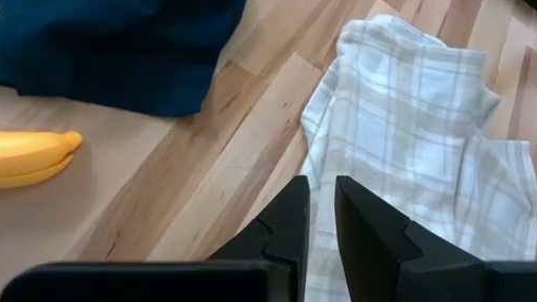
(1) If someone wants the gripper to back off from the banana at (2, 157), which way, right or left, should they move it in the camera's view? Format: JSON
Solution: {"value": "right"}
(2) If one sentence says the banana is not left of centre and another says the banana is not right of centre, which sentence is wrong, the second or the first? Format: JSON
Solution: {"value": "the first"}
